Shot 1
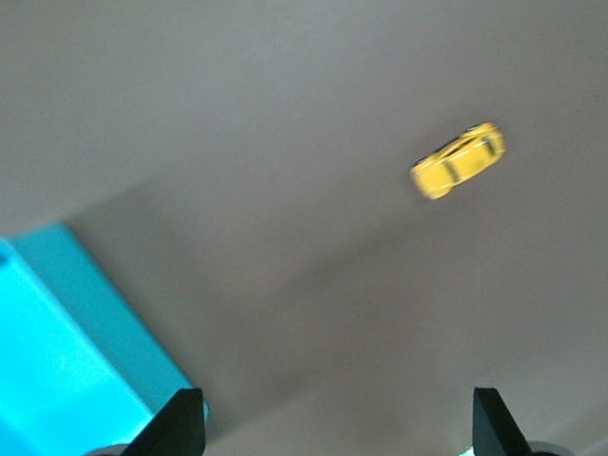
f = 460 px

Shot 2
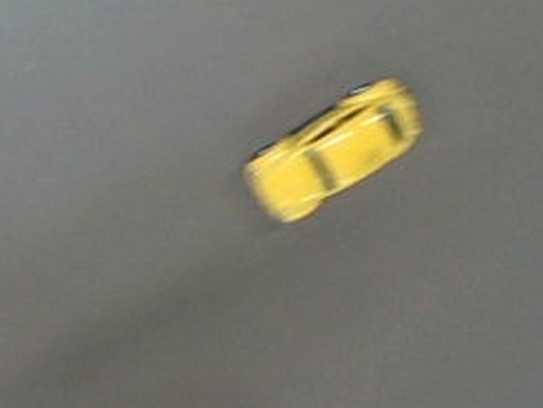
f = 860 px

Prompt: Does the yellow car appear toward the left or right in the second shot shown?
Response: Right.

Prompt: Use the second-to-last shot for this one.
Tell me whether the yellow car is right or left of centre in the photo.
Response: Right.

